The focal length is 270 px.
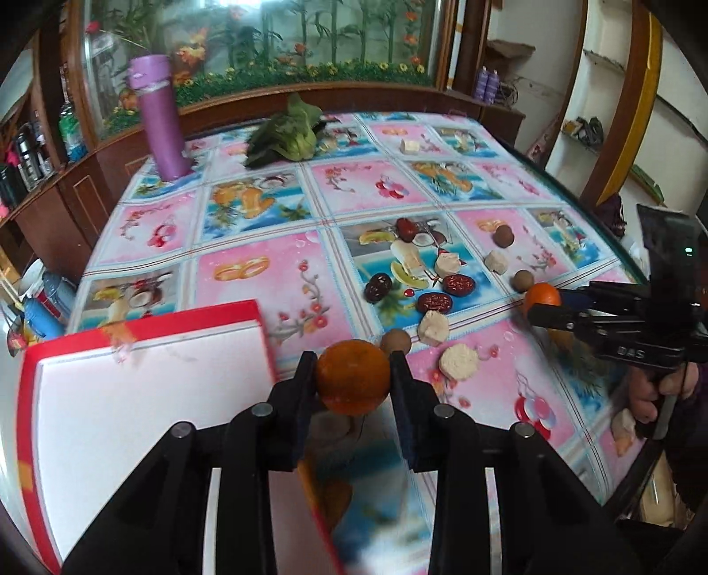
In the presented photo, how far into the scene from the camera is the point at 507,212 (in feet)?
1.065

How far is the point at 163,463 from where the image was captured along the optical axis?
51mm

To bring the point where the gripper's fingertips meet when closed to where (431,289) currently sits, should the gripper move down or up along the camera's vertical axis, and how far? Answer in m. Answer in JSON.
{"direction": "up", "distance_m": 0.037}

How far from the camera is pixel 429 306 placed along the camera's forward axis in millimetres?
203

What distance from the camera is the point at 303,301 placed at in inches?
8.49

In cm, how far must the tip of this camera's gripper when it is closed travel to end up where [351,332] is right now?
7.0

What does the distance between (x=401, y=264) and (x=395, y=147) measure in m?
0.288

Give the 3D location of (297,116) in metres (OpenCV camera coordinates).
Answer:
(-0.075, -0.244, 0.317)

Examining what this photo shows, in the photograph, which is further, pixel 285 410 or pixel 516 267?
pixel 516 267

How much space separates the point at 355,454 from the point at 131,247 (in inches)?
12.61

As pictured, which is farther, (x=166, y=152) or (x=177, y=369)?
(x=166, y=152)

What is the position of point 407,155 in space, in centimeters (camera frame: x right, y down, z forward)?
(9.4, -22.7, 40.8)

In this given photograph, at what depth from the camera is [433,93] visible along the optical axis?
3.632ft

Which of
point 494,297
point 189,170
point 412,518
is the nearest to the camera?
point 412,518

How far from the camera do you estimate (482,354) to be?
0.192 meters

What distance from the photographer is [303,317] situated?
207 mm

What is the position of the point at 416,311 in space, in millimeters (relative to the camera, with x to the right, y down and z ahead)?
(52, 16, 215)

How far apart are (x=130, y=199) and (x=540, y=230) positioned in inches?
23.94

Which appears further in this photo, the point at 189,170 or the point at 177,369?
the point at 189,170

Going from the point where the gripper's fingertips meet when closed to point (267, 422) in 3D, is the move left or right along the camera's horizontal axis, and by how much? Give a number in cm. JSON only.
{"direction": "left", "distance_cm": 2.5}

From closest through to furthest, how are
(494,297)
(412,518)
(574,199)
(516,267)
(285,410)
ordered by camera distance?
1. (285,410)
2. (412,518)
3. (494,297)
4. (516,267)
5. (574,199)

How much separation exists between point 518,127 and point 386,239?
5.750 ft

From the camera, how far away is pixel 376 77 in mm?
1037

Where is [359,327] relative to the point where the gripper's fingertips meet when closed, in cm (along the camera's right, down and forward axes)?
(0.7, -0.8, 7.3)

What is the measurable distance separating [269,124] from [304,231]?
0.166m

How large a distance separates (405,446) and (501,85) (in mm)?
1846

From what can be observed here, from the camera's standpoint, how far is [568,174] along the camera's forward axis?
100.2 centimetres
